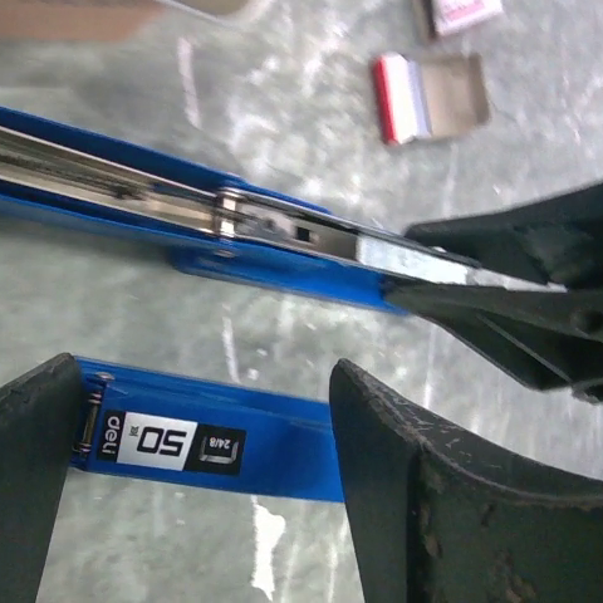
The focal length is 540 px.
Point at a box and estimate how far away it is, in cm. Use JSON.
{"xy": [429, 88], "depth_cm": 27.7}
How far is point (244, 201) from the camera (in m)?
0.17
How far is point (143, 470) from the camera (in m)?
0.13
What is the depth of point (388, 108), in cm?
24.5
